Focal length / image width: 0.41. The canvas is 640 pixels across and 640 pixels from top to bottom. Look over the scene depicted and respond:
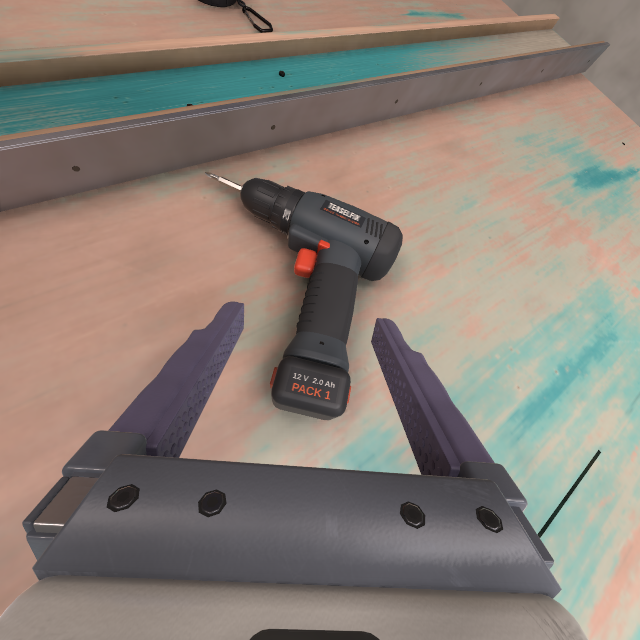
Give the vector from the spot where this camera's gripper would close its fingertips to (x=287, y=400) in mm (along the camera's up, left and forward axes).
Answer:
(-54, 17, 28)

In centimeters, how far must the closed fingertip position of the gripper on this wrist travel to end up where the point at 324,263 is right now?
10.2

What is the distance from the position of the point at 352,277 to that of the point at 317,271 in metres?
0.032

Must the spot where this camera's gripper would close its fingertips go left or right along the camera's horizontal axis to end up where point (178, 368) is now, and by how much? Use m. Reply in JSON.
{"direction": "left", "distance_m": 0.044}

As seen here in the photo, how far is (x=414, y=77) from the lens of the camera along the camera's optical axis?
15.14 inches

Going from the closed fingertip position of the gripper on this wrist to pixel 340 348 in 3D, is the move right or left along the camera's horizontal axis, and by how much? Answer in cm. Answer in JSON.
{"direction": "right", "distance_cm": 2.2}

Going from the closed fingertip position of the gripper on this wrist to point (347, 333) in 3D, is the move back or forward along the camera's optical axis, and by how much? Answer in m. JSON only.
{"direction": "forward", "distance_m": 0.068}

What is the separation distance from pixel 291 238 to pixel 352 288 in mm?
79

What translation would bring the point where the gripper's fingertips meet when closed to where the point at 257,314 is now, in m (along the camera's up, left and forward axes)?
(0.007, 0.053, 0.099)

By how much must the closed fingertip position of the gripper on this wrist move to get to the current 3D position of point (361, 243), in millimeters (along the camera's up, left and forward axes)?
(72, -44, 91)

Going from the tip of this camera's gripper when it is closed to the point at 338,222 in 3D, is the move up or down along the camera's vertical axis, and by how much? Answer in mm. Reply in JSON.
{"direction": "up", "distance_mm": 92}

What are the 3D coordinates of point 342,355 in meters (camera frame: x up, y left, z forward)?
(-0.028, -0.018, 0.221)

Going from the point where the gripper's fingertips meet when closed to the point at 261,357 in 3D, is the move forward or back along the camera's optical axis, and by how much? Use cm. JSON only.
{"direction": "forward", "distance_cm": 8.5}

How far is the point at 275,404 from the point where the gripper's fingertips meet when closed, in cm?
8.2

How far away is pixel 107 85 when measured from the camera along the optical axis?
0.306 meters

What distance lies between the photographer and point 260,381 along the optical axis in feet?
0.805

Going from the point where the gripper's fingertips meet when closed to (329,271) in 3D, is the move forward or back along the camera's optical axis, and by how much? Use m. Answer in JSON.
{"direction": "forward", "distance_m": 0.081}

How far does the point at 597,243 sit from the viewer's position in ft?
1.412

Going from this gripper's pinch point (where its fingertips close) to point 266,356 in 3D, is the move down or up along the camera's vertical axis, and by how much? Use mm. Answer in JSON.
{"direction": "down", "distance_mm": 31}

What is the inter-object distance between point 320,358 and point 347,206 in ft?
0.498
